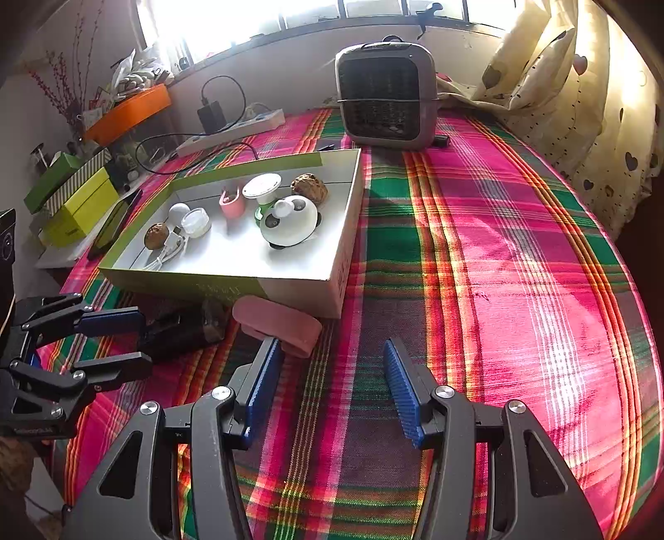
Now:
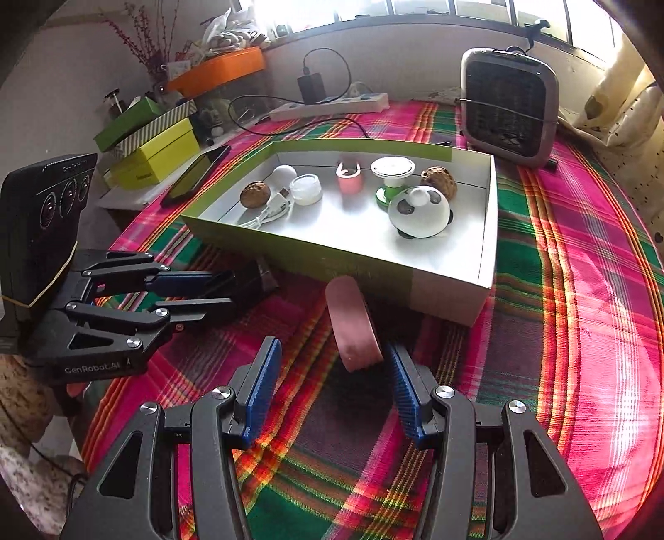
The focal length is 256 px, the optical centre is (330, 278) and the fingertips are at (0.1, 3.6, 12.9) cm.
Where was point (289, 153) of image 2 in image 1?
[185, 189]
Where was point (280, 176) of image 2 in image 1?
[174, 215]
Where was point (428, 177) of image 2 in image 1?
[296, 187]
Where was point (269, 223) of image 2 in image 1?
[167, 261]
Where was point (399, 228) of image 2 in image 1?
[270, 241]
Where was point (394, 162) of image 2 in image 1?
[263, 180]
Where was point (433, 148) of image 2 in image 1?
[308, 157]
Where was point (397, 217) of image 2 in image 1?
[267, 232]
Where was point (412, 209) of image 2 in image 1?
[277, 221]
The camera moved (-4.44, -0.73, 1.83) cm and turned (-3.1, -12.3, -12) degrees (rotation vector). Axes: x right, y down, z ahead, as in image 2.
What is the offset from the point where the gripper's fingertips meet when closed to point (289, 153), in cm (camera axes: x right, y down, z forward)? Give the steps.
Same point in image 1: (185, 189)
Lens distortion: too large to triangulate
Estimated depth ≈ 26.8 cm
Right of the camera ≈ -4.8 cm
Down from the camera ≈ -14.5 cm
Offset = (right, down, depth) - fingertips = (-4.8, -14.5, 26.8) - (0.1, 3.6, 12.9) = (-4.9, -18.1, 13.9) cm
Is that point where the fingertips would close? no
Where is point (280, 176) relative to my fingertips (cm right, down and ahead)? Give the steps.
Same point in image 1: (174, 215)
Lens distortion: too large to triangulate
Estimated depth ≈ 23.0 cm
Right of the camera ≈ -4.8 cm
Down from the camera ≈ -9.9 cm
Offset = (right, down, depth) - fingertips = (-4.8, -9.9, 23.0) - (0.1, 3.6, 12.9) = (-4.9, -13.5, 10.1) cm
Is that point where the fingertips would close? no
